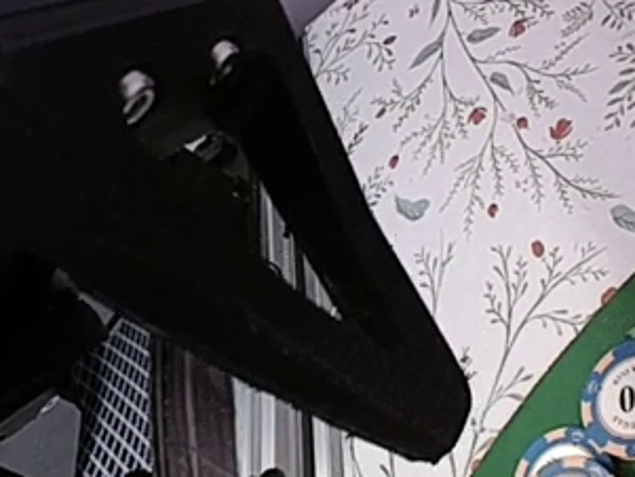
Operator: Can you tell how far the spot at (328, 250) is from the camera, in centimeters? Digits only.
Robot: 11.0
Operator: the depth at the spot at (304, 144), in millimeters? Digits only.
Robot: 111
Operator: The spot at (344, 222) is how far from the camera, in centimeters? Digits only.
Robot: 10.8
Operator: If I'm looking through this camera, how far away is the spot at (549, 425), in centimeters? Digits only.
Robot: 25.8
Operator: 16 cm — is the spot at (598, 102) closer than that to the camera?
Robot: No
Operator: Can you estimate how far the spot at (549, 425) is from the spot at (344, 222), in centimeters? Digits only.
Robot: 18.7
